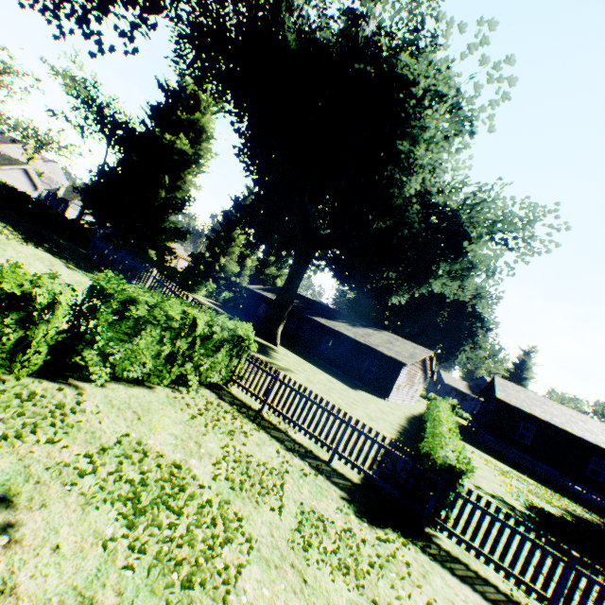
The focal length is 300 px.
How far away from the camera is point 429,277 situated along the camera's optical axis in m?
23.8

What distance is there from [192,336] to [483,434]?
30900 millimetres

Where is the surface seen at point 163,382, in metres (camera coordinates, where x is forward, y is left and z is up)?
(8.07, 3.72, -2.13)

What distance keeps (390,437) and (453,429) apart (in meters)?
3.05

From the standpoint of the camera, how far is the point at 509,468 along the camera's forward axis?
879 inches

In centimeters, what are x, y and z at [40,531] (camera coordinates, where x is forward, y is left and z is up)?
(314, 272, -238)

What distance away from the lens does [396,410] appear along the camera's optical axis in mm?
23109

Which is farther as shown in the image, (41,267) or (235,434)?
(41,267)

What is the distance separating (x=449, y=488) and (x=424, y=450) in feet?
3.05

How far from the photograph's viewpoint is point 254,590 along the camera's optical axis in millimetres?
3641

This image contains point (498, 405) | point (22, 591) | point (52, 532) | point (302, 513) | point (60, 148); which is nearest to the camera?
point (22, 591)

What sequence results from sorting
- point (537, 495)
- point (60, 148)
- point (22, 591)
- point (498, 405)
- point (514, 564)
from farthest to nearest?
point (60, 148), point (498, 405), point (537, 495), point (514, 564), point (22, 591)

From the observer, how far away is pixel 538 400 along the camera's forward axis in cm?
2912

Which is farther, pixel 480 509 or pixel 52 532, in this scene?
pixel 480 509

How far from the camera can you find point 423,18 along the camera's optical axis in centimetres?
2005

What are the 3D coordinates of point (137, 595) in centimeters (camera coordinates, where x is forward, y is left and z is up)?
(301, 164, -291)

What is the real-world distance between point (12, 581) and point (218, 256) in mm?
39082

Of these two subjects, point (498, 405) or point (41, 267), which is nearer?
point (41, 267)

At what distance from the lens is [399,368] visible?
25.9m

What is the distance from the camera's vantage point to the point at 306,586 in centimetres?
404

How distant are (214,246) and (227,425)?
116ft

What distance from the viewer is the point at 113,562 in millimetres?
3188

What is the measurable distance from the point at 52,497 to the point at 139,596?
1565 mm
